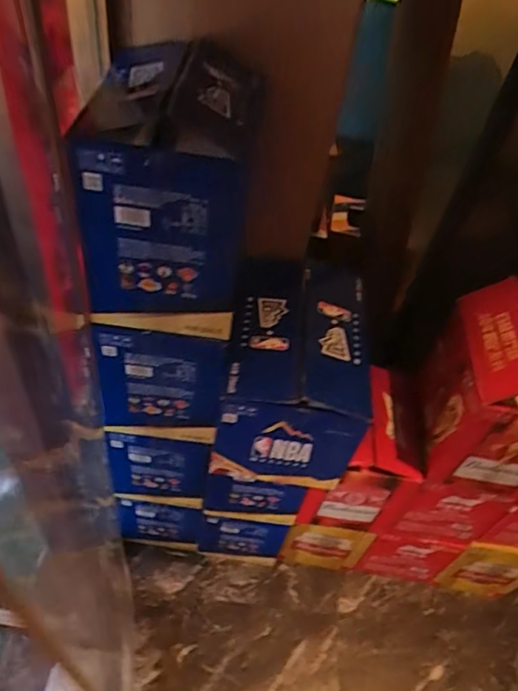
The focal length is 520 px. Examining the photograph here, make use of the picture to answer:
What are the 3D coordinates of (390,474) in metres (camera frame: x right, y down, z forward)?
(0.261, 0.258, 1.028)

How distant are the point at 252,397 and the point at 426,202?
85.2 cm

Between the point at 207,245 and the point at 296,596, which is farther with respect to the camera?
the point at 296,596

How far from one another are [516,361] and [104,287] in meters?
0.69

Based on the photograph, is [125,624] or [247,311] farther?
[125,624]

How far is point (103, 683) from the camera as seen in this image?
108.6 centimetres

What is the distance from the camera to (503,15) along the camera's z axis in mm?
1218

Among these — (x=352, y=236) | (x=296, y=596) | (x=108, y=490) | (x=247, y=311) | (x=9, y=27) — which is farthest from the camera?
(x=352, y=236)

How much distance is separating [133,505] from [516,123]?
1042 mm

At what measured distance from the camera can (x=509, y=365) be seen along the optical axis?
0.92 meters

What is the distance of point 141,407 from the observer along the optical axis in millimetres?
924

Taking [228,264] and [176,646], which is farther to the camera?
[176,646]

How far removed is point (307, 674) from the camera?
118.7cm

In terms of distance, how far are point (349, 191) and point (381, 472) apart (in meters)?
1.05

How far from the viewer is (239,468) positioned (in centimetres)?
93.8

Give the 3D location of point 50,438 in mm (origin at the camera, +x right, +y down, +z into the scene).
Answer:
(-396, 178, 967)

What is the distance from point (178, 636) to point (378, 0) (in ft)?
5.63

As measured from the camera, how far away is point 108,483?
1.11m

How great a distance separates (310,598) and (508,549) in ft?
1.66

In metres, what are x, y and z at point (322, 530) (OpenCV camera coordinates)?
(0.154, 0.454, 1.235)

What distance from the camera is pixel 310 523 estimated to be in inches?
47.03

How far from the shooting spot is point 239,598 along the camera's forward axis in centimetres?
129.5

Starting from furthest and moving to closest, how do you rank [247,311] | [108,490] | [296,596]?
[296,596] → [108,490] → [247,311]
